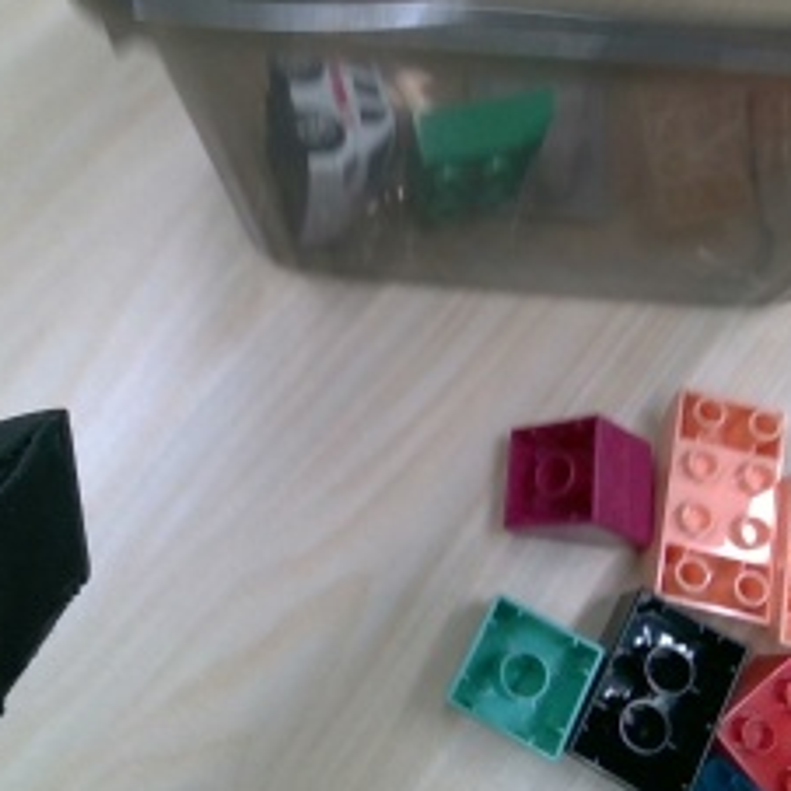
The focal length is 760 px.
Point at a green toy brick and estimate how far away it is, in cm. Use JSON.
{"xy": [523, 680], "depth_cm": 20.1}
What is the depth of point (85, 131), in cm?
28.6
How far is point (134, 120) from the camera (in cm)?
28.8
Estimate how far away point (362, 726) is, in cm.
21.5
